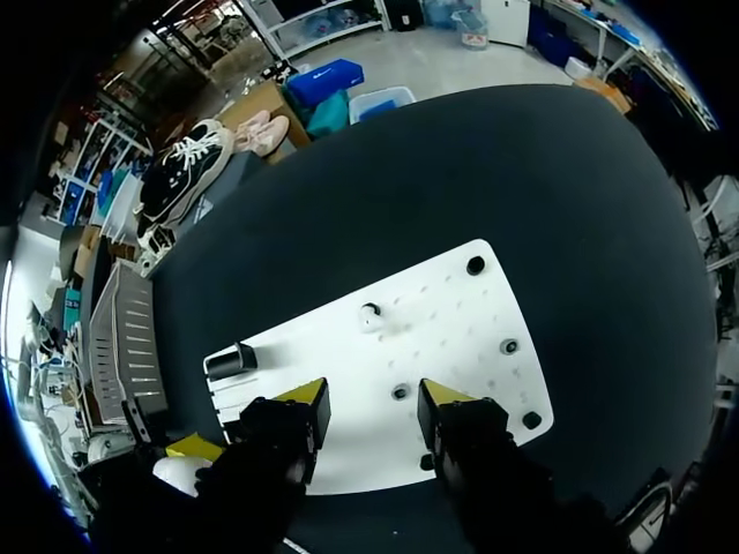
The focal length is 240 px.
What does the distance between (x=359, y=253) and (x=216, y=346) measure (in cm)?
18.6

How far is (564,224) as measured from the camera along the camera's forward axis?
0.513 feet

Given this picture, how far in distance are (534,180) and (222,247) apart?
1.096ft

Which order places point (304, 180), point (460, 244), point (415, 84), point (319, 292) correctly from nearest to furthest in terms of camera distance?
1. point (460, 244)
2. point (319, 292)
3. point (304, 180)
4. point (415, 84)

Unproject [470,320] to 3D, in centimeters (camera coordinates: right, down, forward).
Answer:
(6.6, 2.1, 15.9)

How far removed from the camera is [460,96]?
20.5cm

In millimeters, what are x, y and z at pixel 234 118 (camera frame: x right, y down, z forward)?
(-589, -725, 711)

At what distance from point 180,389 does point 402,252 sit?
1.074ft

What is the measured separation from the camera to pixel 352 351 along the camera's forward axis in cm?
17.5

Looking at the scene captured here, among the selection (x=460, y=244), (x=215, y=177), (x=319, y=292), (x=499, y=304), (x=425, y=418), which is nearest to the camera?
(x=425, y=418)

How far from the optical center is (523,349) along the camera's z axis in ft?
0.476

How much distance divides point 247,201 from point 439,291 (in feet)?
0.770

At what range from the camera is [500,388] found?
14.4cm

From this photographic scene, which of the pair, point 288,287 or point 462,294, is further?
point 288,287

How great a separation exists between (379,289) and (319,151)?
17.3cm

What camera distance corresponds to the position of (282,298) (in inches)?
8.14

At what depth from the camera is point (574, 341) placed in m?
0.140

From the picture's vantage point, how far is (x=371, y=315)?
0.557 ft

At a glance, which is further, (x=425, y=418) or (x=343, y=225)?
(x=343, y=225)

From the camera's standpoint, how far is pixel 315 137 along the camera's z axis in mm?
885

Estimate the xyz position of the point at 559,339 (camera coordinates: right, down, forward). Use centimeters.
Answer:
(14.1, 3.8, 14.4)

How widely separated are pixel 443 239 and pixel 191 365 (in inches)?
12.35

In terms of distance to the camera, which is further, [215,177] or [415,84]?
[415,84]
